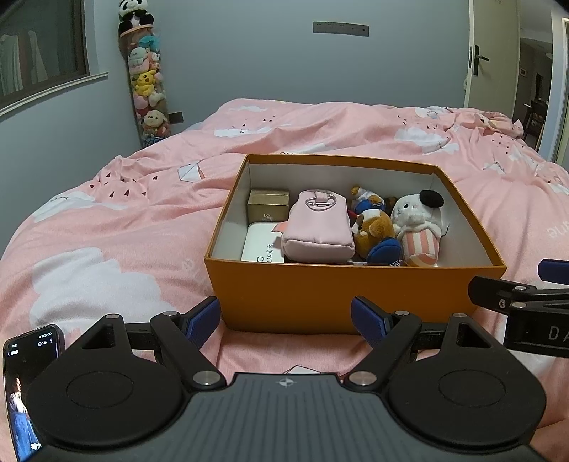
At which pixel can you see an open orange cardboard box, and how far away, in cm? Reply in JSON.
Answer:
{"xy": [341, 299], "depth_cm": 22.5}

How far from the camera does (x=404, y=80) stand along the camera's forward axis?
1.625m

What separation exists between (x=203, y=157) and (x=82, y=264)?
0.408 meters

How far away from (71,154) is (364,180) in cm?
155.9

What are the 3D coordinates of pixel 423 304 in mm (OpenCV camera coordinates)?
(134, 65, 228)

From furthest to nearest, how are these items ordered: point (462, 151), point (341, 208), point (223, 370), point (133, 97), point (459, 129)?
1. point (133, 97)
2. point (459, 129)
3. point (462, 151)
4. point (341, 208)
5. point (223, 370)

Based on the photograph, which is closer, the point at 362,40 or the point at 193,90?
the point at 362,40

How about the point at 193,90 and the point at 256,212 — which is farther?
the point at 193,90

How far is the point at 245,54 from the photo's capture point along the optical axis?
1.602 meters

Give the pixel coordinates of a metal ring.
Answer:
(328,205)

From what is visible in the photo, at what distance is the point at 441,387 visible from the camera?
49 mm

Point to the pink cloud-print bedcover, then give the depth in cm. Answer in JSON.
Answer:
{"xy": [117, 227], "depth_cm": 30.8}

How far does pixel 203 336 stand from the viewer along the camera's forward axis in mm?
111

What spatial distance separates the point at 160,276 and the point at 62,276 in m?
0.100

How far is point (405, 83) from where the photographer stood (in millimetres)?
1637

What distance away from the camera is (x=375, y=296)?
22.1 centimetres

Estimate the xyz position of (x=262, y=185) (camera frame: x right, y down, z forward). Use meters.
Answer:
(-0.035, -0.078, 0.395)

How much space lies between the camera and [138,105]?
1611 millimetres

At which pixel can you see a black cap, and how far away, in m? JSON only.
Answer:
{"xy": [431, 199], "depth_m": 0.321}

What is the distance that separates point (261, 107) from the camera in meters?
1.013

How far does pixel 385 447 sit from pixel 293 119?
777 millimetres
